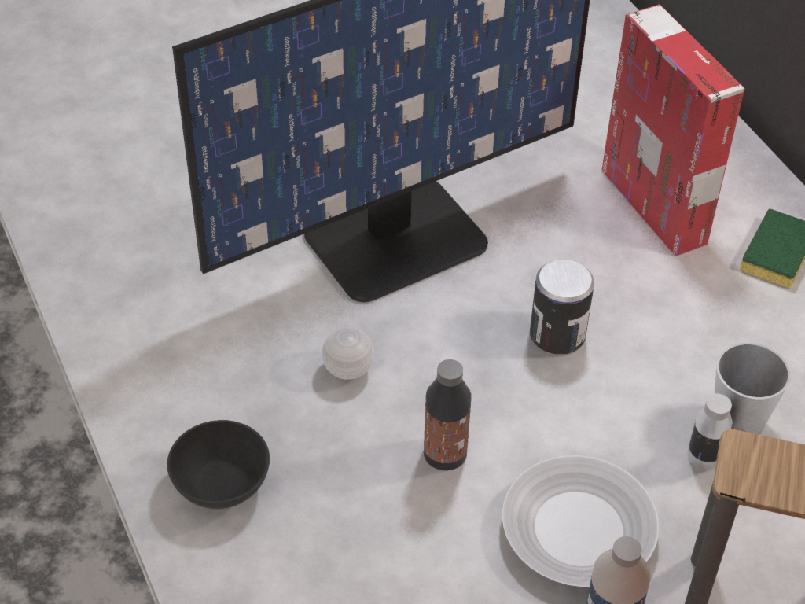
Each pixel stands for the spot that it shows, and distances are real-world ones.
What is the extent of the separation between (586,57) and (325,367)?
75.8cm

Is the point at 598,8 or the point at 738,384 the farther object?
the point at 598,8

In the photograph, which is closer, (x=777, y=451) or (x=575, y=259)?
(x=777, y=451)

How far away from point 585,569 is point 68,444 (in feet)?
4.159

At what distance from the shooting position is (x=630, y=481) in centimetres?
175.3

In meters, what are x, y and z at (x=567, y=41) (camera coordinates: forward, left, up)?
(1.958, -0.221, 0.348)

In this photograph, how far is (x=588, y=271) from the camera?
1.864 metres

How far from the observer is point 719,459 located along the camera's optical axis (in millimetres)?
1510

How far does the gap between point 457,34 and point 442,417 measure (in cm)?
48.7

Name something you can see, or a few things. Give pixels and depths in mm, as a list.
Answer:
- plate [576,516]: 1740 mm
- can [561,307]: 1842 mm

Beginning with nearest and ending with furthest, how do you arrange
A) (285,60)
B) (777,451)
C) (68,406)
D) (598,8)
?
(777,451)
(285,60)
(598,8)
(68,406)

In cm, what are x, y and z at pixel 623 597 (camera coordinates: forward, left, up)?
(154.7, -23.3, -31.1)

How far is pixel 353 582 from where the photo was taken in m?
1.679

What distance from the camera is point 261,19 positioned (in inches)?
65.23

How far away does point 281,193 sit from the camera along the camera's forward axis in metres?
1.860

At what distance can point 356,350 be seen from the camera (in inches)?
72.30

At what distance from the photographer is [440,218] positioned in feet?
6.789

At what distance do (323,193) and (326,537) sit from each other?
1.491 feet
